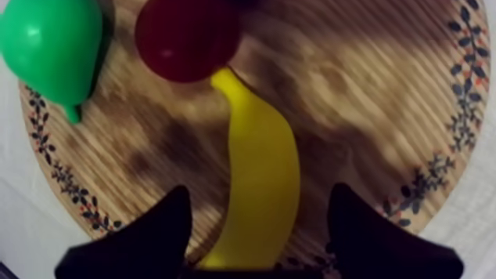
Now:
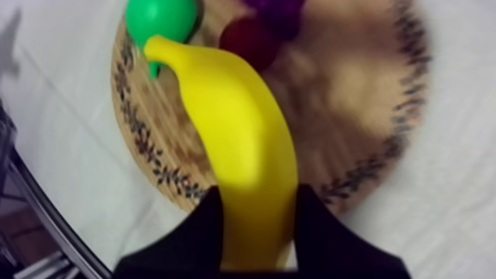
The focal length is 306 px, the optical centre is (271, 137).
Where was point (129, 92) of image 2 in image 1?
[53, 149]
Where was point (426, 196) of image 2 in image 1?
out of view
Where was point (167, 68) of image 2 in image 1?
[88, 106]
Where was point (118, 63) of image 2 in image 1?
[31, 117]
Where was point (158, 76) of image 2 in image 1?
[81, 119]
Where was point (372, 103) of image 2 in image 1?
[417, 71]
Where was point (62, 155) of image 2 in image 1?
[21, 242]
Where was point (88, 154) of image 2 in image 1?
[45, 237]
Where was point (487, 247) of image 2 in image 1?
out of view
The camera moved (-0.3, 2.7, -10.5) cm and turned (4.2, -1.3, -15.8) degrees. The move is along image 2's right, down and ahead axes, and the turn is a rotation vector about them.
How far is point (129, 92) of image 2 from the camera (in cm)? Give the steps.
Match in image 1: (53, 149)
Lens distortion: too large to triangulate
Estimated depth ≈ 28.3 cm
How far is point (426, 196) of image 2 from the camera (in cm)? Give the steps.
Match in image 1: out of view, so can't triangulate
Estimated depth ≈ 25.2 cm
